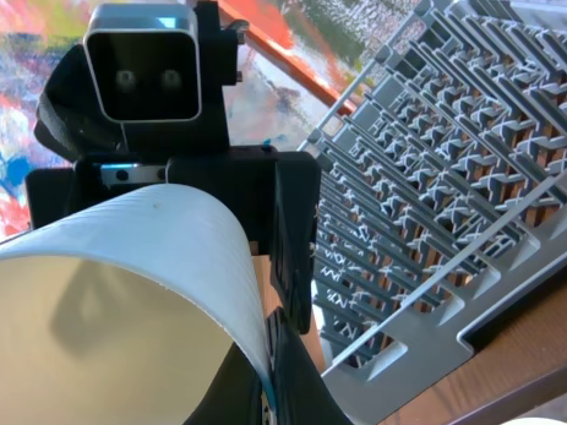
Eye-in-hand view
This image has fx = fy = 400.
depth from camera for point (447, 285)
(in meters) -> 0.353 meters
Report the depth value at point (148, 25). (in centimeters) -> 14.3 centimeters
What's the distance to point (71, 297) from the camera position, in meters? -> 0.115 meters
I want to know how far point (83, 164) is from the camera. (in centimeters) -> 18.3 centimeters
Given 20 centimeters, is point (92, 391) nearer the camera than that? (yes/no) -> Yes
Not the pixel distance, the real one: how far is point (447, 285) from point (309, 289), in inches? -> 10.0 inches
